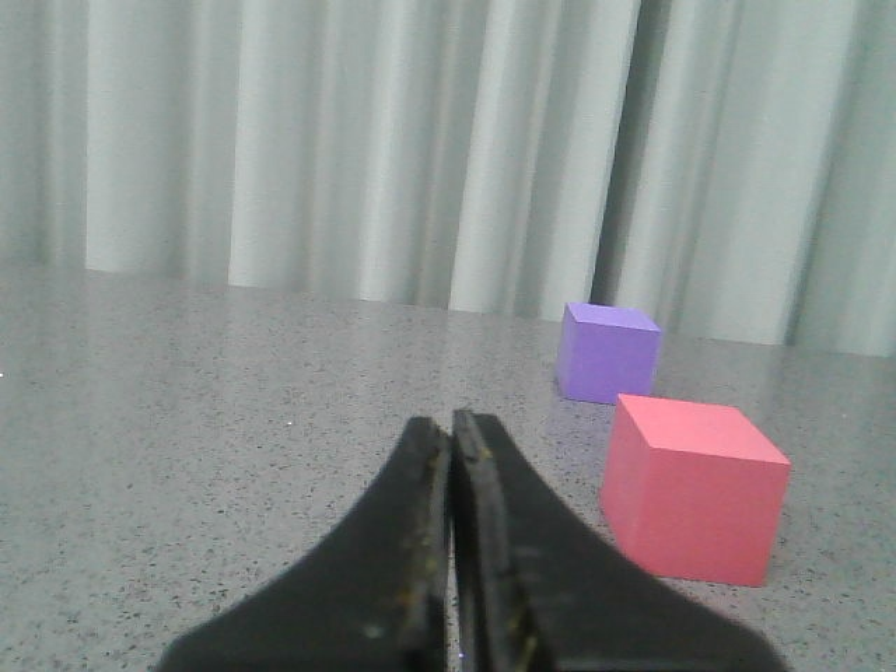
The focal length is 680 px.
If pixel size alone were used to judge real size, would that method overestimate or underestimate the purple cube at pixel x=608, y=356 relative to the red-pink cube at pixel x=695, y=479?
underestimate
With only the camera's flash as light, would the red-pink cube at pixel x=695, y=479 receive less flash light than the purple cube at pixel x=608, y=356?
no
